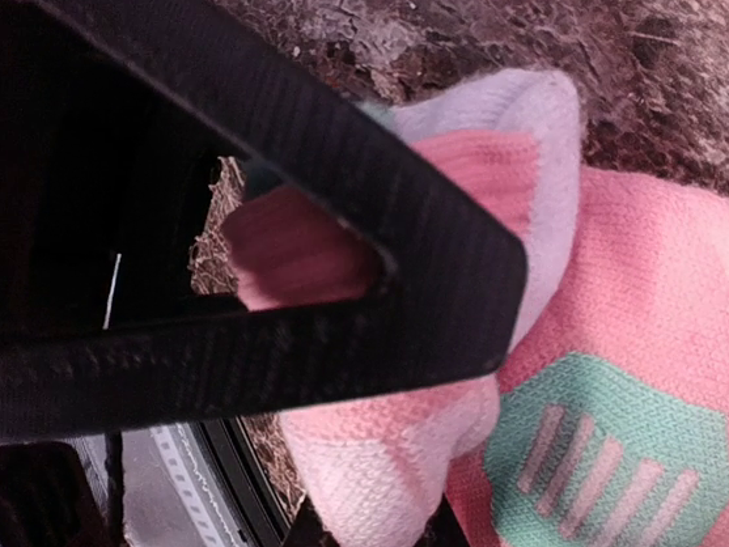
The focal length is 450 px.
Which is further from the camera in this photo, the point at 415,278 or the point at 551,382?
the point at 551,382

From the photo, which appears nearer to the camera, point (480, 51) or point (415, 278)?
point (415, 278)

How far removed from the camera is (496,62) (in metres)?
0.080

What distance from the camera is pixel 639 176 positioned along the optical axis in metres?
0.062

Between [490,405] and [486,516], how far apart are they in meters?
0.032

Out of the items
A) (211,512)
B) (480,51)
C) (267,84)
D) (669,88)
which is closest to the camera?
(267,84)

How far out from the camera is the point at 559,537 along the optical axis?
6.9 centimetres

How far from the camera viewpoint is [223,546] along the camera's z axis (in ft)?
0.748

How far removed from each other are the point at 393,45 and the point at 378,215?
0.071 m

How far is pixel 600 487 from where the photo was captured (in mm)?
64

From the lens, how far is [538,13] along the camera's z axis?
0.236ft

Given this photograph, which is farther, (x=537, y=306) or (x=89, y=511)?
(x=89, y=511)

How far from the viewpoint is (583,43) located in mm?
68

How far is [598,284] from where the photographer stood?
0.206 ft

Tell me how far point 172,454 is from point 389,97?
0.241 m

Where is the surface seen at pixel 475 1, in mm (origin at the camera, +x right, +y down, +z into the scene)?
(23, -56, 79)

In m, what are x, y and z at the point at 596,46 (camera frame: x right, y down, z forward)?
(0.042, -0.041, 0.067)

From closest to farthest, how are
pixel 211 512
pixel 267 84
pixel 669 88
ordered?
pixel 267 84, pixel 669 88, pixel 211 512

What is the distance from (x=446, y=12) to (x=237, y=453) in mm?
189

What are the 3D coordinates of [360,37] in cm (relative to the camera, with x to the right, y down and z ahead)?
(-0.1, -5.8, 10.1)

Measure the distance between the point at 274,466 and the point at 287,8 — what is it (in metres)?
0.164

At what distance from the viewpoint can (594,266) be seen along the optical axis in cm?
6.3

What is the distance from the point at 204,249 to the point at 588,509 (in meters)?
0.153
